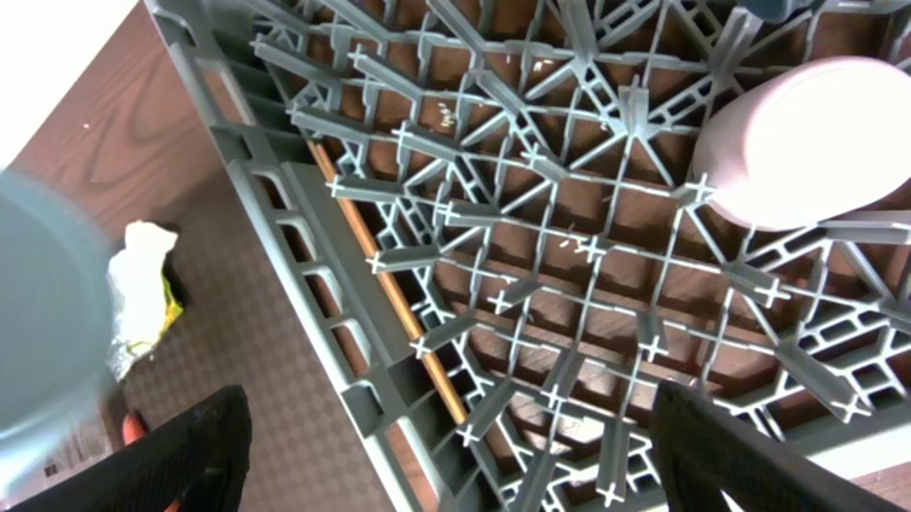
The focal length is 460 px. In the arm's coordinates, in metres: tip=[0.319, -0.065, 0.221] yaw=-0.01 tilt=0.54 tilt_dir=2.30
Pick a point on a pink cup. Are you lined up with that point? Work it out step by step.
Pink cup: at (797, 142)
Where the gripper would land: (576, 300)
Gap right in the image ≈ 0.090 m
Gap up in the image ≈ 0.075 m
Image right, in the arm's axes = (cos(yaw), sin(yaw)) = (cos(-0.01), sin(-0.01)) = (1.000, -0.010)
Image up, in the arm's axes = (-sin(yaw), cos(yaw)) = (0.010, 1.000)
Move = gap right · image right + gap up · image up = 0.090 · (1.000, -0.010) + 0.075 · (0.010, 1.000) = (0.091, 0.074) m
Target = tip + move = (0.319, -0.065) + (0.091, 0.074) = (0.410, 0.009) m
Distance to move = √(0.091² + 0.074²) = 0.117 m
Lined up (within 0.02 m)? 0.117 ≥ 0.02, so no
